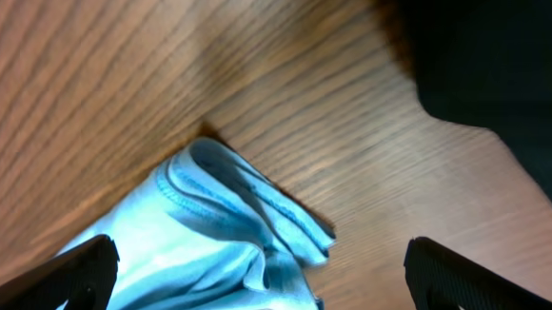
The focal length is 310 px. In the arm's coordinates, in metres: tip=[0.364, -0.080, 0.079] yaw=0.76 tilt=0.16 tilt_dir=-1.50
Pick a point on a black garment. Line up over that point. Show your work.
Black garment: at (484, 15)
Going straight down, the gripper lands at: (278, 120)
Gap right in the image: about 0.069 m
Gap up in the image: about 0.061 m
Image right, in the arm's axes = (cos(yaw), sin(yaw)) = (cos(0.76), sin(0.76)) = (0.725, 0.689)
Image up, in the arm's axes = (-sin(yaw), cos(yaw)) = (-0.689, 0.725)
Move = gap right * image right + gap up * image up = 0.069 * (0.725, 0.689) + 0.061 * (-0.689, 0.725) = (0.008, 0.092) m
Target = tip + move = (0.364, -0.080) + (0.008, 0.092) = (0.372, 0.012) m
Length of the move = sqrt(0.008^2 + 0.092^2) = 0.092 m
Lined up to begin with (within 0.02 m)? 0.092 >= 0.02, so no
